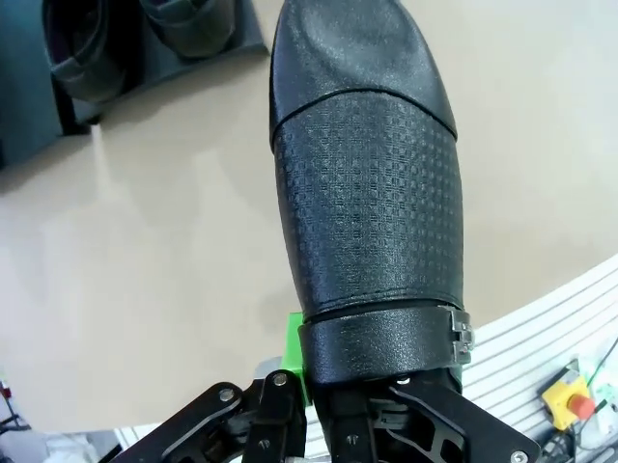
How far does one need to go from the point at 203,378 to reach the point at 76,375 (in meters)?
0.182

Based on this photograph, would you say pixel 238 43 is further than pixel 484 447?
Yes

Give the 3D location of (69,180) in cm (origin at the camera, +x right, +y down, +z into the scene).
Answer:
(-30.0, -7.0, 35.3)

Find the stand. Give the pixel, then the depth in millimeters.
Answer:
(249, 37), 293 millimeters

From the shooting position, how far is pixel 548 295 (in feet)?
1.586

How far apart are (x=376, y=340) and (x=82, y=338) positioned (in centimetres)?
40.2

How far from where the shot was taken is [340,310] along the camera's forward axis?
0.351 feet

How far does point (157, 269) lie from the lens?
352 mm

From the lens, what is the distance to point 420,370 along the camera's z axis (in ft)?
0.321

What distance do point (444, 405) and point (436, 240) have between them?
0.054 metres

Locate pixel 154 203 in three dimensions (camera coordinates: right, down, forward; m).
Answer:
(-0.173, -0.038, 0.353)

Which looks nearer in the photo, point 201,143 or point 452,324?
point 452,324

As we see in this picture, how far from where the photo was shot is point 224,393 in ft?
0.330

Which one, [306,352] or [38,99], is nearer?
[306,352]

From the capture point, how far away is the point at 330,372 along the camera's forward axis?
0.328 feet

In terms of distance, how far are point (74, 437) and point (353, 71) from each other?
191.4 cm

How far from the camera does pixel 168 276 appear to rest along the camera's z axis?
352 mm

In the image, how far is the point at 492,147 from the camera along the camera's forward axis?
35.3cm

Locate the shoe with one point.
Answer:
[362, 184]
